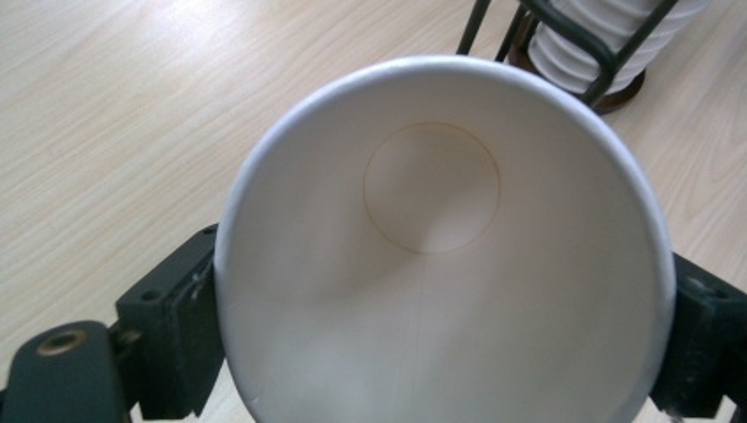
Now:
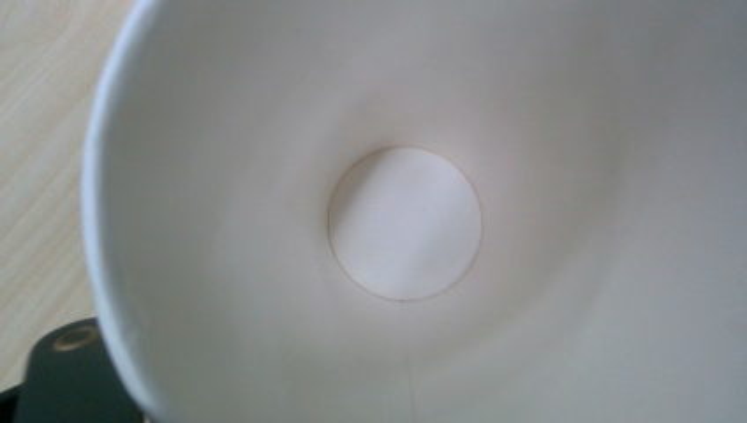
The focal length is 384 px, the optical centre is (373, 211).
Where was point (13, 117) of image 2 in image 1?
[136, 134]
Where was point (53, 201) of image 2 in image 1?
[146, 182]
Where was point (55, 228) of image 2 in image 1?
[143, 197]
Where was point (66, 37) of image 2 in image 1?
[178, 98]
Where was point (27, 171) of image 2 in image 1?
[135, 164]
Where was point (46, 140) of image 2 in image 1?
[152, 148]
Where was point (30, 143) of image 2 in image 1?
[142, 149]
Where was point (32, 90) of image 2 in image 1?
[151, 122]
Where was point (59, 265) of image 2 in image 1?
[139, 218]
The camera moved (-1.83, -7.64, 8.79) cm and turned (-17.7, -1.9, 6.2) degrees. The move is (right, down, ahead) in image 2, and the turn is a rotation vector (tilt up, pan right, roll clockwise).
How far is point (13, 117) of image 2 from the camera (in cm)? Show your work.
In image 1: (136, 134)
Lens distortion: small
Without the rotation = (136, 134) rotated by (17.7, 1.9, -6.2) degrees = (115, 31)
Shift in x = 115 - 13 = 102 px
Pixels from centre = 115 - 373 = -258 px
Depth = (focal length * move right - pixels from centre * move ahead) / shift = (384 * (-1.83) - (-258) * 8.79) / 102 = (-702.72 - (-2267.82)) / 102 = 1565.1 / 102 = 15.3 cm
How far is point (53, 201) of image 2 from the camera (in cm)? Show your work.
In image 1: (146, 182)
Lens distortion: small
Without the rotation = (146, 182) rotated by (17.7, 1.9, -6.2) degrees = (141, 84)
Shift in y = 84 - 201 = -117 px
Pixels from centre = 84 - 211 = -127 px
Depth = (focal length * move down - pixels from centre * move ahead) / shift = (384 * (-7.64) - (-127) * 8.79) / (-117) = (-2933.76 - (-1116.33)) / (-117) = -1817.43 / (-117) = 15.5 cm
